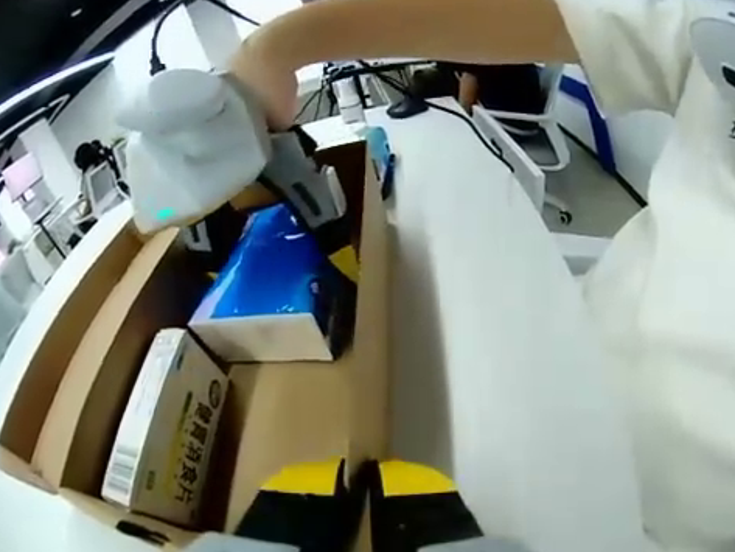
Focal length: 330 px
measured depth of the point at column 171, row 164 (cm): 11.3
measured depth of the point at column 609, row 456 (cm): 12.6
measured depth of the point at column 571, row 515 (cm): 11.1
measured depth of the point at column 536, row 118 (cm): 85.4
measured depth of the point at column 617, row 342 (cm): 17.5
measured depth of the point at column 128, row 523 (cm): 8.0
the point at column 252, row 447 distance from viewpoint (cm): 18.0
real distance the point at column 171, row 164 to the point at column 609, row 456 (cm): 26.6
